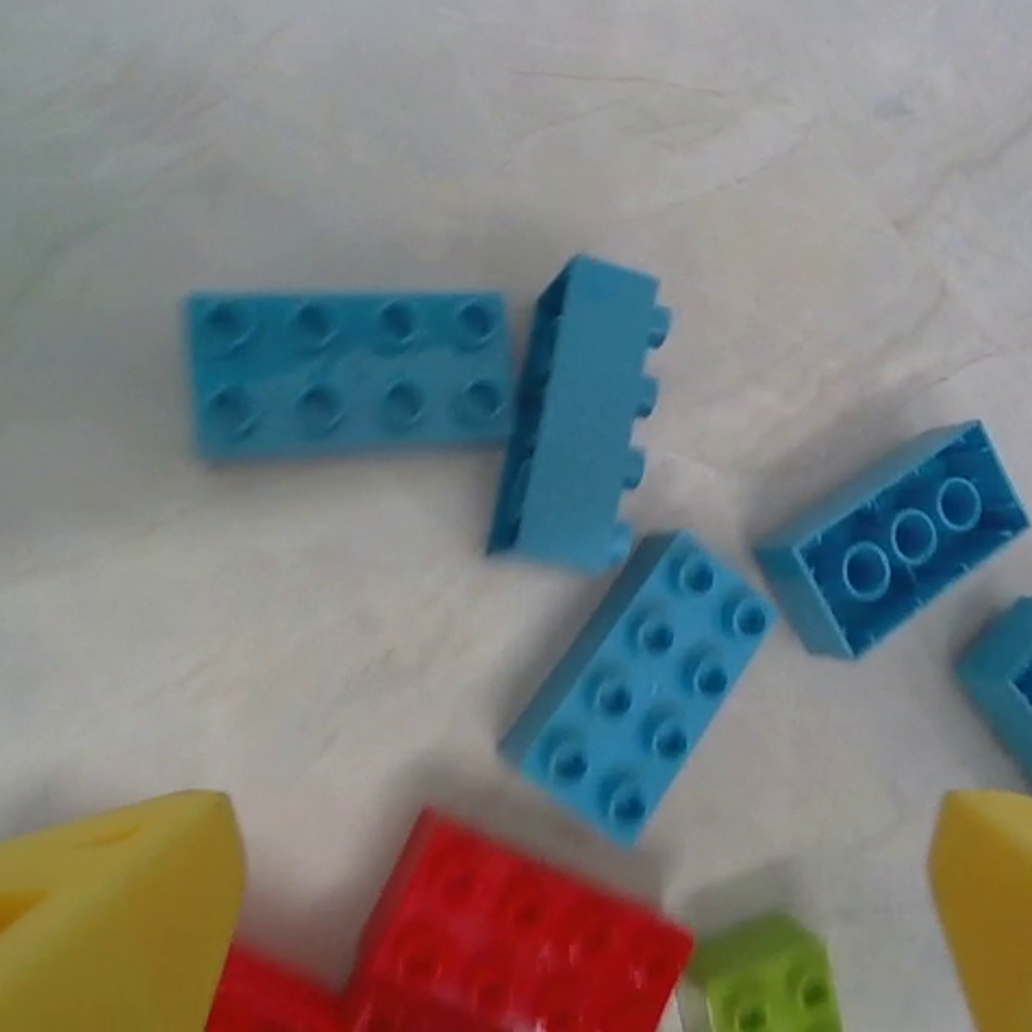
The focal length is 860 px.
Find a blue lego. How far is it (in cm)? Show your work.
Pixel: (607, 733)
Edges: (560, 801), (725, 566)
Span in the image = √((725 - 560)² + (801 - 566)²) = 287 px
Actual span ≈ 6.2 cm
Depth = focal length · actual span / span in the image = 860 · 6.2 / 287 = 18.6 cm
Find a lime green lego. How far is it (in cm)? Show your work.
Pixel: (761, 976)
Edges: (687, 973), (831, 973)
Span in the image = 831 - 687 = 144 px
Actual span ≈ 3.2 cm
Depth = focal length · actual span / span in the image = 860 · 3.2 / 144 = 19.1 cm
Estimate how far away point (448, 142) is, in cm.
19.9
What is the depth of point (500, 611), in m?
0.20
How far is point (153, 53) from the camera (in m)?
0.18
